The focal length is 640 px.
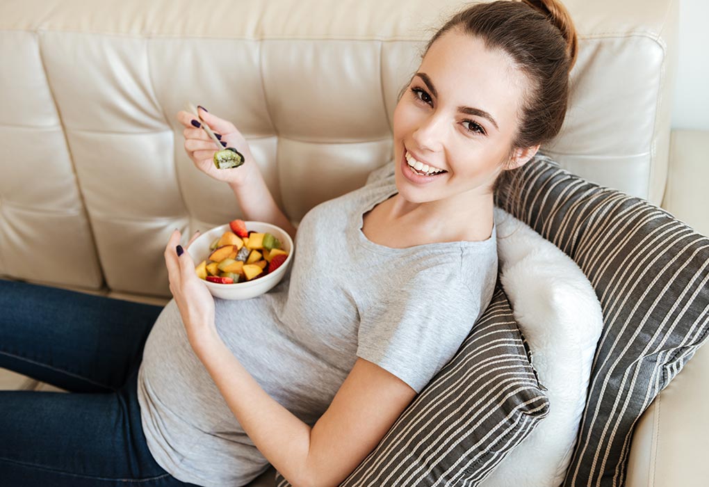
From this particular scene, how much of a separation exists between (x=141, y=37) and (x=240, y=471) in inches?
35.2

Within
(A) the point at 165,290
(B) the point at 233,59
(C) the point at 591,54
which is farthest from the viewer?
(A) the point at 165,290

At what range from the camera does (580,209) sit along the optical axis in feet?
3.25

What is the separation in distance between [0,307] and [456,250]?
97 centimetres

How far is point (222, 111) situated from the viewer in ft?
4.36

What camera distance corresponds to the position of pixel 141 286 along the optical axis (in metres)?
1.64

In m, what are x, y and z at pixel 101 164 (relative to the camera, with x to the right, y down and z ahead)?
(-0.58, -0.18, 1.47)

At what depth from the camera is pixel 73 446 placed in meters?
1.12

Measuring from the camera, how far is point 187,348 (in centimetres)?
115

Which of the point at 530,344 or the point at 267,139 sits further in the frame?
the point at 267,139

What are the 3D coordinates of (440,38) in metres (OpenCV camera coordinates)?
(0.13, -0.31, 0.96)

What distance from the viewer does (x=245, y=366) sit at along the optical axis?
1.12 meters

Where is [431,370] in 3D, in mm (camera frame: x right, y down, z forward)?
(108, 178, 896)

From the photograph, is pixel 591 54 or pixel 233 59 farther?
pixel 233 59

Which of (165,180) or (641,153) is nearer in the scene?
(641,153)

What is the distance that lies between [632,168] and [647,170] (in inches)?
1.1

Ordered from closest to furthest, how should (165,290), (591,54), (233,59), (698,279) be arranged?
1. (698,279)
2. (591,54)
3. (233,59)
4. (165,290)

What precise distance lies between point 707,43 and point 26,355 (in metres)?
1.56

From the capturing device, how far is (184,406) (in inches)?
44.3

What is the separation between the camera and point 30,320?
132cm

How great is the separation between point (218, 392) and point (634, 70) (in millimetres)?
876

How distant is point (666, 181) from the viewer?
129 centimetres

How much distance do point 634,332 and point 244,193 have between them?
755mm
